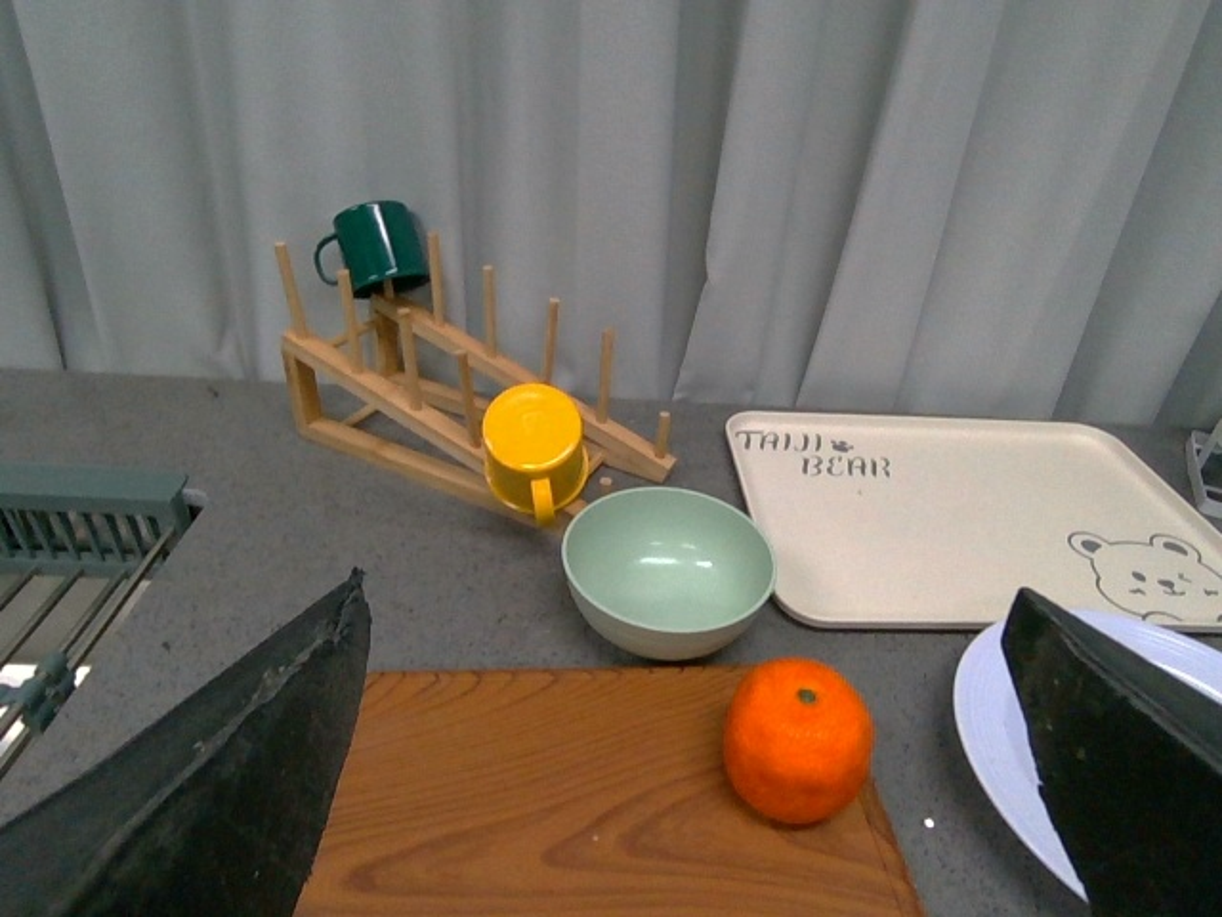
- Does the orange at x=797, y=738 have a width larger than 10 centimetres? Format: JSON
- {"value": false}
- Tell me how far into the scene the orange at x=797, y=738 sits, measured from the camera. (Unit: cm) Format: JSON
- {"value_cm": 35.2}
